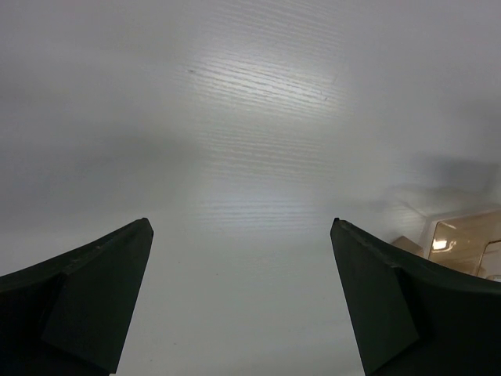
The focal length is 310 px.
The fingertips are 10.9 centimeters off the work surface.
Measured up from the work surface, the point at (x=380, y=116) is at 0.0 centimeters.
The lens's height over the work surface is 23.2 centimeters.
